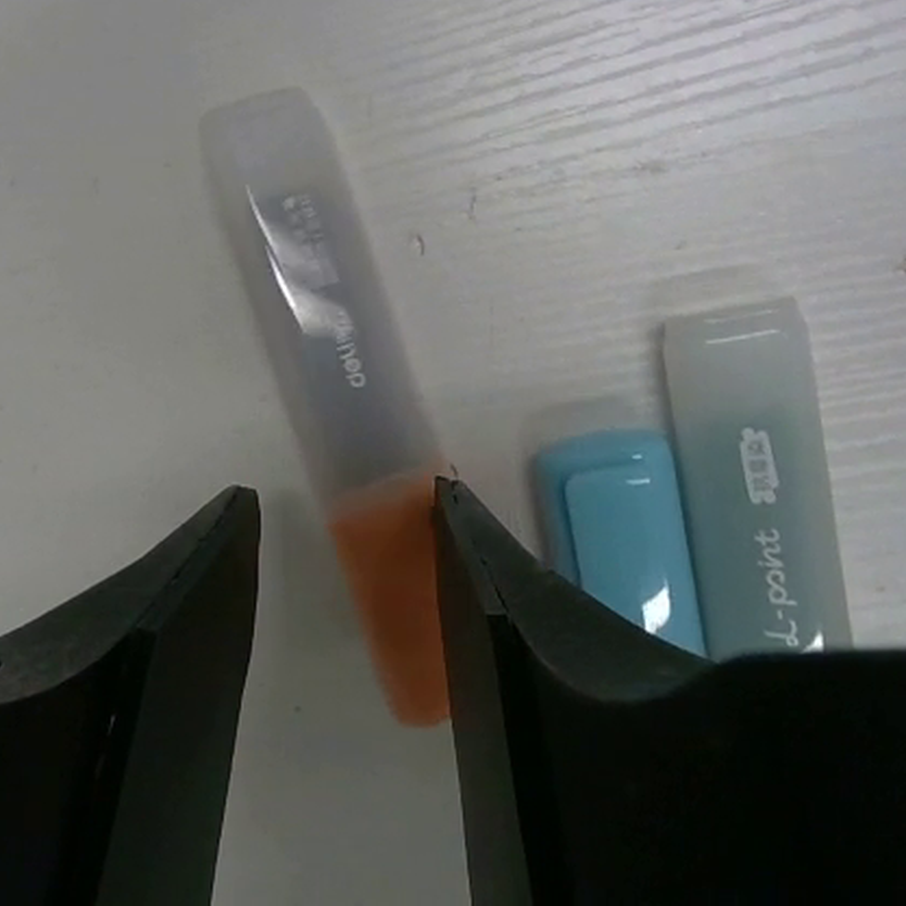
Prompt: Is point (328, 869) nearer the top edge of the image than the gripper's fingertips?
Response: no

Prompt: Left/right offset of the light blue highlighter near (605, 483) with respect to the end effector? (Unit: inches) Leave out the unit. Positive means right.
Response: 1.7

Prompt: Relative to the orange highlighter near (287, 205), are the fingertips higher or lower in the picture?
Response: lower

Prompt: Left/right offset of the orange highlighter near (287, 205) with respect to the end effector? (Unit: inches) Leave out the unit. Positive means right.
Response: -0.4

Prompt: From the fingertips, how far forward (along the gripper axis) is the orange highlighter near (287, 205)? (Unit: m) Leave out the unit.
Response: 0.052

